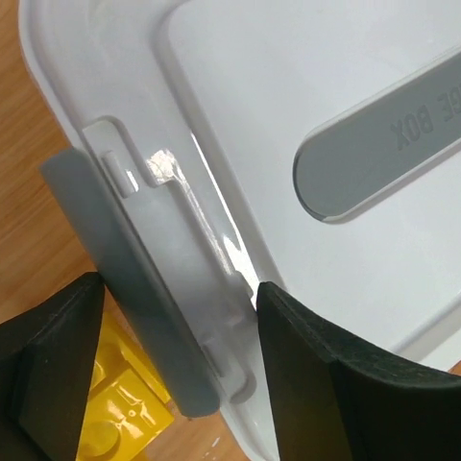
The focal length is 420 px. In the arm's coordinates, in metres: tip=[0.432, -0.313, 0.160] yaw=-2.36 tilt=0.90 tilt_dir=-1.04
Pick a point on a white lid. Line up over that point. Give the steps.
White lid: pixel (163, 74)
Going straight down, the gripper lands at: (179, 286)
Error right in the picture ≈ -0.010 m
Error up in the picture ≈ 0.069 m
Picture right, in the arm's axes = (cos(yaw), sin(yaw)) = (cos(-2.36), sin(-2.36)) = (-0.710, -0.704)
Picture up, in the arm's axes = (-sin(yaw), cos(yaw)) = (0.704, -0.710)
Move = error right × picture right + error up × picture up = -0.010 × (-0.710, -0.704) + 0.069 × (0.704, -0.710) = (0.056, -0.042) m
Target = tip + move = (0.432, -0.313) + (0.056, -0.042) = (0.488, -0.355) m
Distance to move = √(0.056² + (-0.042)²) = 0.070 m
Lined up before the move (within 0.02 m)? 0.070 ≥ 0.02, so no
